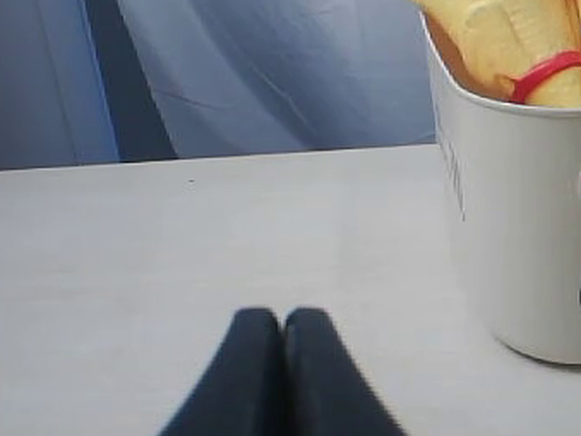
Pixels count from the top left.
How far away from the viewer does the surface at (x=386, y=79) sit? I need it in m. approx. 0.967 meters
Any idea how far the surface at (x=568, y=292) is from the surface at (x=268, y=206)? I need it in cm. approx. 28.1 centimeters
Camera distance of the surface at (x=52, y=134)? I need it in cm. approx. 110.8 centimeters
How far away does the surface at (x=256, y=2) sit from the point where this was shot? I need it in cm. approx. 95.8 centimeters
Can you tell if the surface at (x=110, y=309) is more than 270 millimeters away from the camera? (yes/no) yes
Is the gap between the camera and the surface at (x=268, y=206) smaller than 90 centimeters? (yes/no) yes
